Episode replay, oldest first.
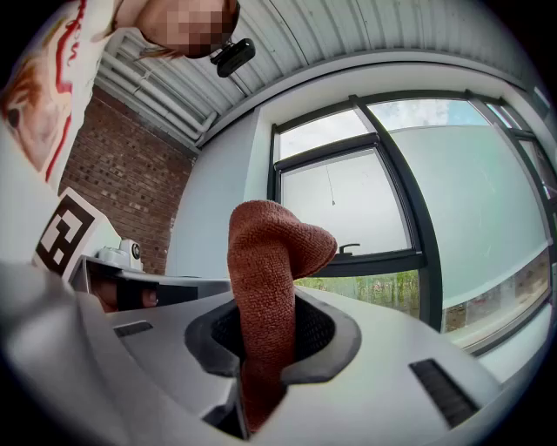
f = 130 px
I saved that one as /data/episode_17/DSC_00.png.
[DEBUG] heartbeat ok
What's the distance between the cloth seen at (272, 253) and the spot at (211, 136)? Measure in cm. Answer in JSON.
{"answer_cm": 209.5}
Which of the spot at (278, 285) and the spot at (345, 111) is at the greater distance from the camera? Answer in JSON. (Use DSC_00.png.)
{"answer": "spot at (345, 111)"}
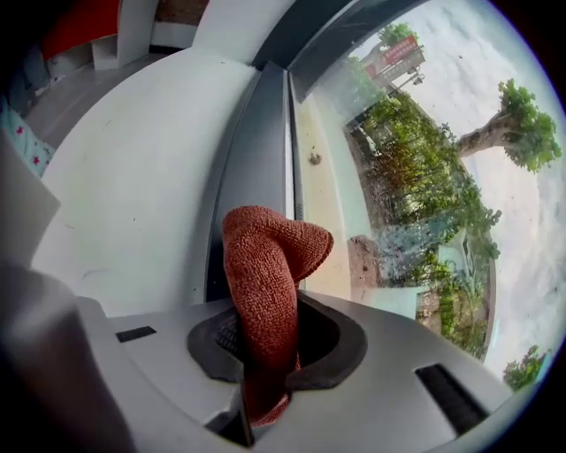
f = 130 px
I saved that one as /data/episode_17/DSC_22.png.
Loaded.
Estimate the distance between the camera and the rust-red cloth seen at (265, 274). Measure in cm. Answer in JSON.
{"answer_cm": 7.4}
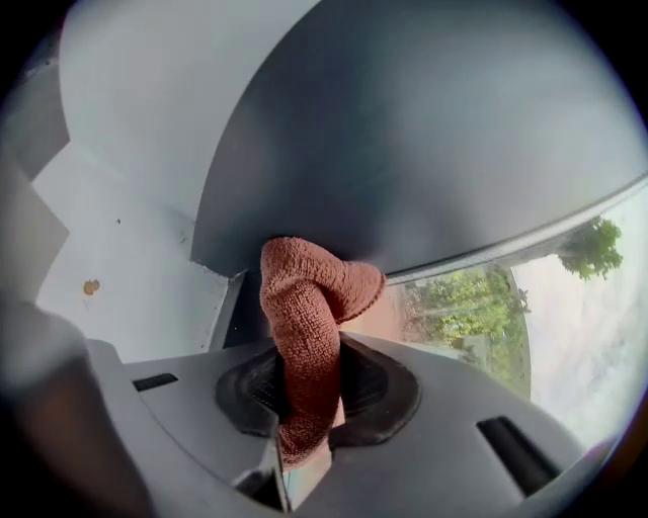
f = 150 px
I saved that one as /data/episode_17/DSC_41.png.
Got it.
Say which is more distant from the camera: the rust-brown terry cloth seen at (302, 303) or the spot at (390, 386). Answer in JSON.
{"answer": "rust-brown terry cloth seen at (302, 303)"}
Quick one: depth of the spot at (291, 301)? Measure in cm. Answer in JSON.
{"answer_cm": 8.0}
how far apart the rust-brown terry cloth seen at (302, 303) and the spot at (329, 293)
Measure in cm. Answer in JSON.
{"answer_cm": 2.1}
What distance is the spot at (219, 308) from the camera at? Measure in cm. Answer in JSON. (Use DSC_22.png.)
{"answer_cm": 6.9}
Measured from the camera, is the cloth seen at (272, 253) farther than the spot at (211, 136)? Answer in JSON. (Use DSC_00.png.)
{"answer": false}
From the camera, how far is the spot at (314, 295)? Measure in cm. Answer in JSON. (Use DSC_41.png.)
{"answer_cm": 8.5}
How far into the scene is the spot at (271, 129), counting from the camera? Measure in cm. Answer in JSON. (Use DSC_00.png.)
{"answer_cm": 131.1}
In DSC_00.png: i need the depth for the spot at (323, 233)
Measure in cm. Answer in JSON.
{"answer_cm": 9.2}
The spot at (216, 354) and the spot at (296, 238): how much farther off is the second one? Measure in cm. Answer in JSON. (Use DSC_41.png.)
{"answer_cm": 3.6}
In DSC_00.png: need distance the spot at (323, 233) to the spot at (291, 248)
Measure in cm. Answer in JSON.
{"answer_cm": 2.7}
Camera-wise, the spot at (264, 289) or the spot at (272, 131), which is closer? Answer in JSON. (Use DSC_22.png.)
{"answer": "spot at (264, 289)"}
